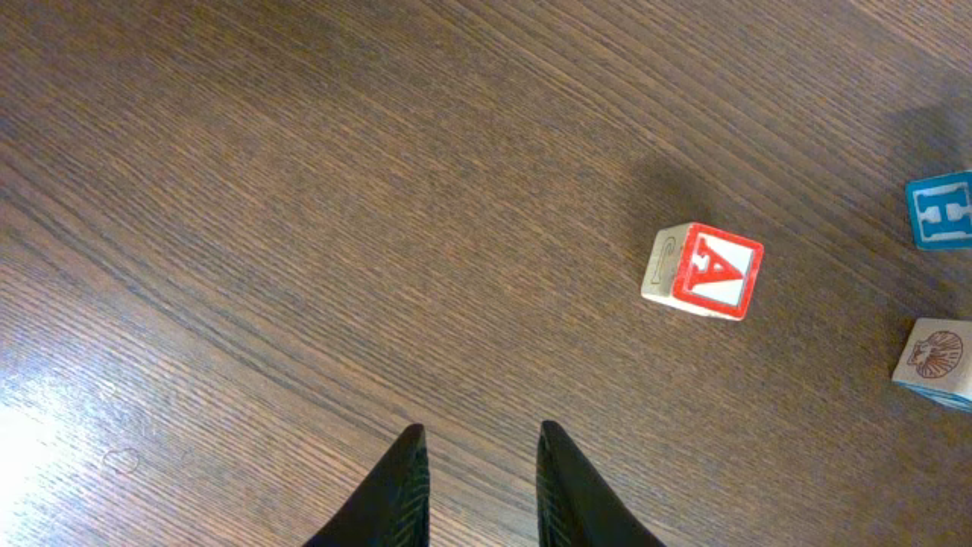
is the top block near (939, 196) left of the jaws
No.
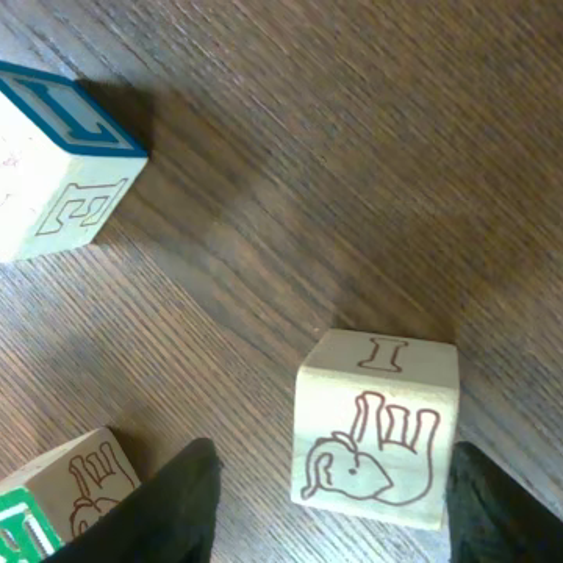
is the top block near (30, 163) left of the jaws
Yes.
